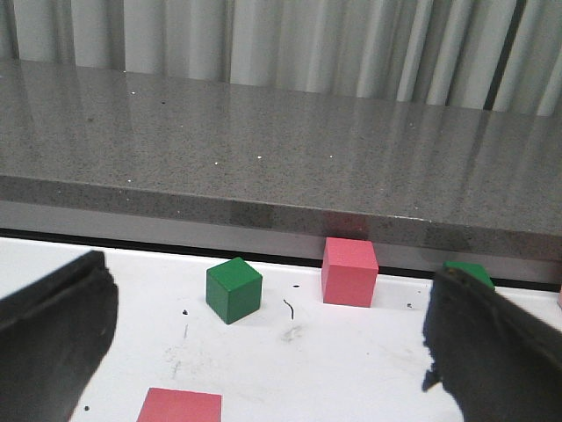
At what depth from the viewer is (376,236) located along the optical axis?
579 millimetres

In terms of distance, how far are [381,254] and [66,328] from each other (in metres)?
0.55

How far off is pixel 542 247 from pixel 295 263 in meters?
0.33

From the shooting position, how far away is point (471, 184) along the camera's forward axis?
0.68 metres

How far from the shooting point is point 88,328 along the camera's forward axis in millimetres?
84

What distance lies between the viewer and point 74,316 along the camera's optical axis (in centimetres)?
7.9

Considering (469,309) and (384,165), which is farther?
(384,165)

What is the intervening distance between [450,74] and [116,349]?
39.79 inches

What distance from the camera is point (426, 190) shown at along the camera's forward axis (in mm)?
644

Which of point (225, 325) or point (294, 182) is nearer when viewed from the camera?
point (225, 325)

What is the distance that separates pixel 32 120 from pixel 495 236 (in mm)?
757

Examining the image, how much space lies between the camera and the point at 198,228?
0.59 m

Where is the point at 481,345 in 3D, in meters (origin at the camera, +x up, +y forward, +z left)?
(-0.028, 0.080, -0.037)

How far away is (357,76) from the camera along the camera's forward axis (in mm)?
1119

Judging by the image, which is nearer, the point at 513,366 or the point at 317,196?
the point at 513,366

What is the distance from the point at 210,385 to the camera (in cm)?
42.2

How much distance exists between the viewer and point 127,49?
110.3cm

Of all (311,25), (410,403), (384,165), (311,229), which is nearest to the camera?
(410,403)

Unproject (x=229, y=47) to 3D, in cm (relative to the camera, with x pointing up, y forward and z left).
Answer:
(37.5, 112.4, 13.6)

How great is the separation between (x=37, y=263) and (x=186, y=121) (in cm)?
36.6

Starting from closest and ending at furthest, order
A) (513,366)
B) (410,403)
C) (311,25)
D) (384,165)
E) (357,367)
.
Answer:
(513,366), (410,403), (357,367), (384,165), (311,25)

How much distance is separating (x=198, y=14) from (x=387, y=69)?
1.635ft

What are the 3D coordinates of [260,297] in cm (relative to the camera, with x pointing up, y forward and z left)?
(-12.6, 51.3, 2.5)
